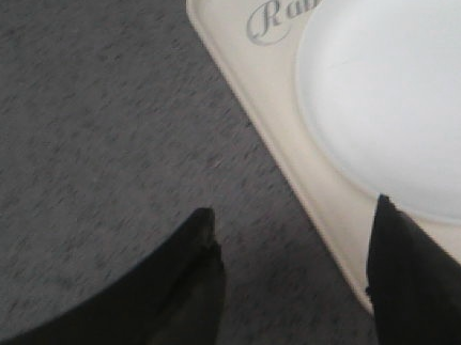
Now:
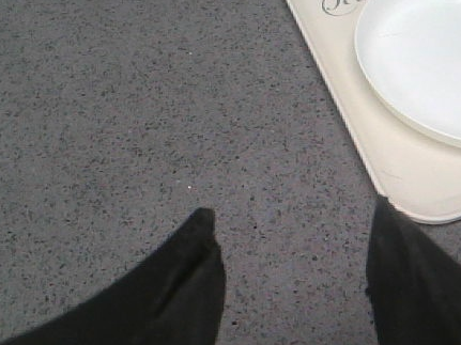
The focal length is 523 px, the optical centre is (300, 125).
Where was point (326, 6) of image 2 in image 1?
[253, 33]
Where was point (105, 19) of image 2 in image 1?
out of view
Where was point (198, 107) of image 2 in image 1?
[122, 212]
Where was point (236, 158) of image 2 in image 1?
hidden
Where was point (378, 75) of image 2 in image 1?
[333, 125]
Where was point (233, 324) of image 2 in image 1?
out of view
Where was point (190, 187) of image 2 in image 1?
hidden
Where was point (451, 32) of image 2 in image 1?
[410, 46]
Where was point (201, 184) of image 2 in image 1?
hidden
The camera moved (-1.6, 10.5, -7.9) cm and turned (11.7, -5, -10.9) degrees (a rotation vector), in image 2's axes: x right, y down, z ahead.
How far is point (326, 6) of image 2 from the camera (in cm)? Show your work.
In image 1: (253, 33)
Lens distortion: small
With the camera's turn undone = (253, 33) rotated by (-11.7, 5, 10.9) degrees = (307, 138)
Shift in y = 138 − 6 = 132 px
Pixels from centre = 138 − 125 = 13 px
Depth = (focal length × move down − pixels from centre × move ahead) ÷ shift = (523 × 10.5 − 13 × (-7.9)) ÷ 132 = (5491.5 − (-102.7)) ÷ 132 = 5594.2 ÷ 132 = 42.4 cm
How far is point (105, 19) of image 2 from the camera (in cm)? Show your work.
In image 1: out of view, so can't triangulate
Estimated depth ≈ 43.5 cm
